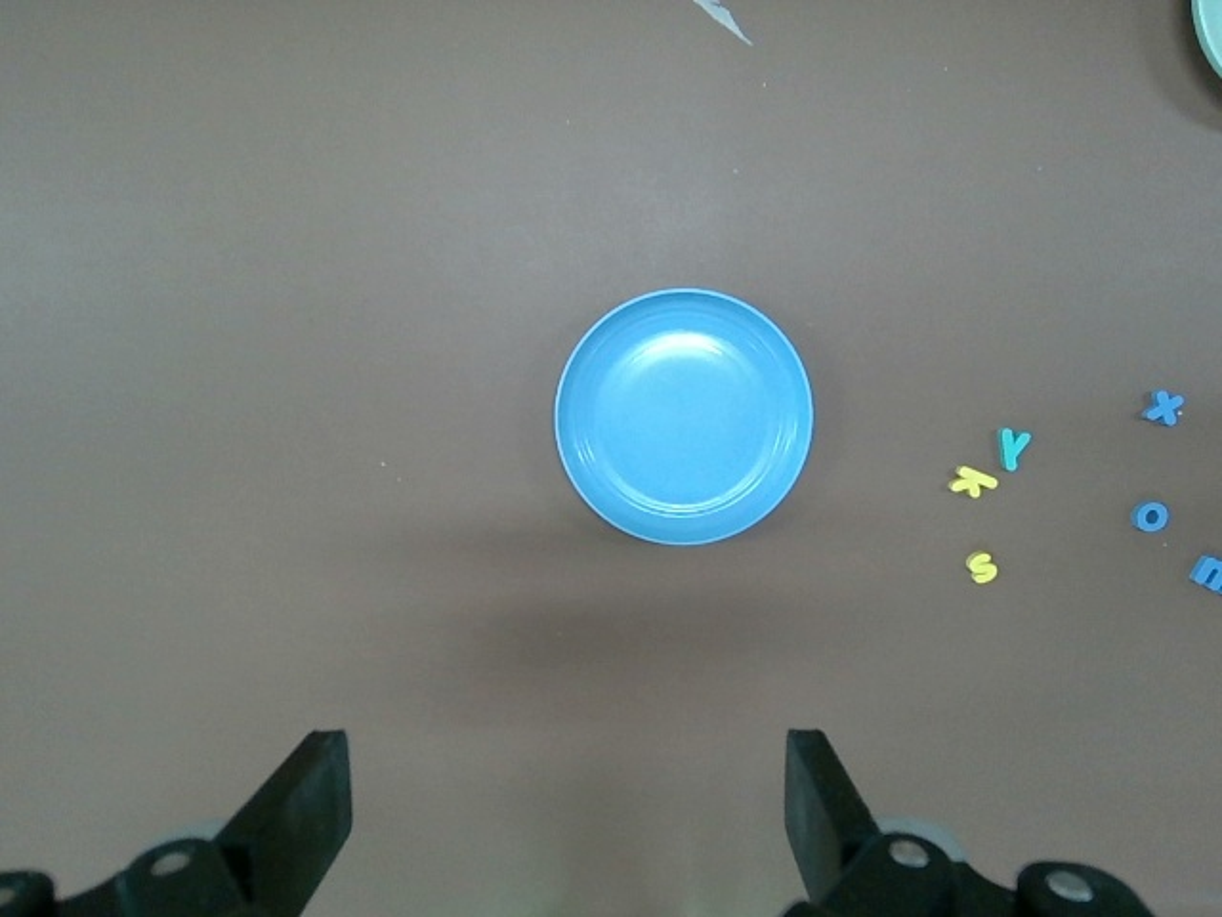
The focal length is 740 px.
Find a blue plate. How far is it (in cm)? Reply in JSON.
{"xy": [686, 417], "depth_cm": 58.5}
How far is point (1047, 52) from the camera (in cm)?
55.0
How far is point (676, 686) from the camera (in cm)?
62.6
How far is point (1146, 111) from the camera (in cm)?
55.6
